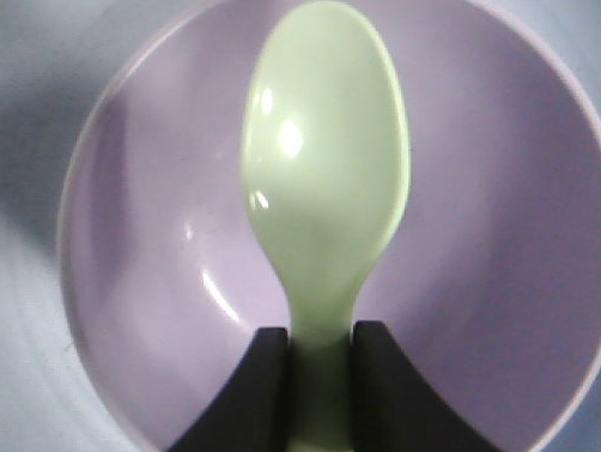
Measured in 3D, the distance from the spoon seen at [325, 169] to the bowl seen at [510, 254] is 0.081 m.
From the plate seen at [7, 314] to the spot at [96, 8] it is 0.096 m.
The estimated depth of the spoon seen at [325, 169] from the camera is 0.124 m.
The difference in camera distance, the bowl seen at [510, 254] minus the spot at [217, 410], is 0.090 m.
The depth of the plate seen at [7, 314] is 0.184 m.
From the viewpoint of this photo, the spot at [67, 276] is 0.152 m away.
